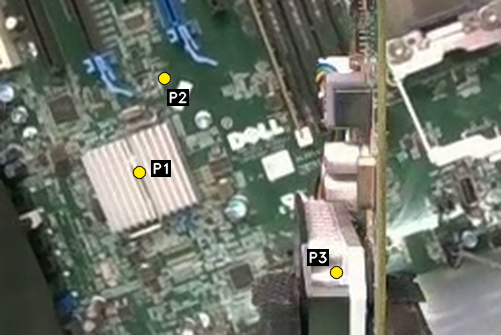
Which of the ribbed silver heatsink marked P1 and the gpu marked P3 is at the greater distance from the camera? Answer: The ribbed silver heatsink.
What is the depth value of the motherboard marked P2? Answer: ~36.1 centimeters.
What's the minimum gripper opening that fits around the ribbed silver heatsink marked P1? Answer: ~4.2 centimeters.
